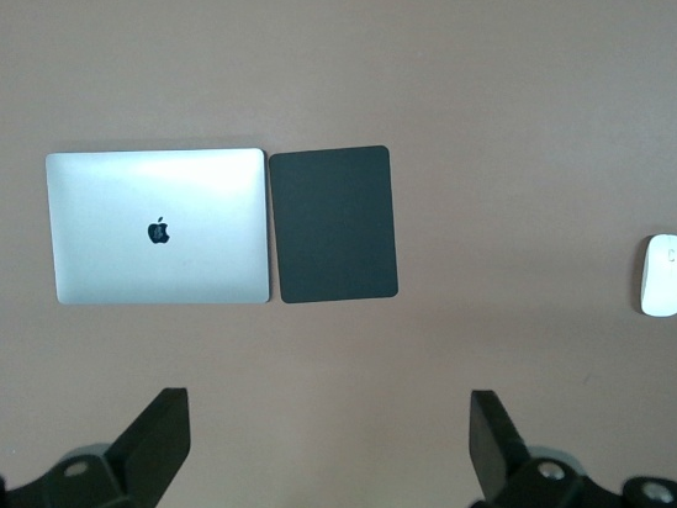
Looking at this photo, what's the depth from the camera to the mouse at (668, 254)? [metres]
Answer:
The distance between the lens and the mouse at (668, 254) is 0.633 metres.
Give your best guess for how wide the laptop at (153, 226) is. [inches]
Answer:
The true width of the laptop at (153, 226) is 8.2 inches.
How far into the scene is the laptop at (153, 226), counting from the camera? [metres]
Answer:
Looking through the camera, the laptop at (153, 226) is about 0.656 metres away.
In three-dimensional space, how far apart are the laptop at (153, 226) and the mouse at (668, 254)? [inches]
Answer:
Going straight from the laptop at (153, 226) to the mouse at (668, 254) covers 27.5 inches.
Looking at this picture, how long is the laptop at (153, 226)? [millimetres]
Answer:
In real life, the laptop at (153, 226) is about 305 millimetres long.
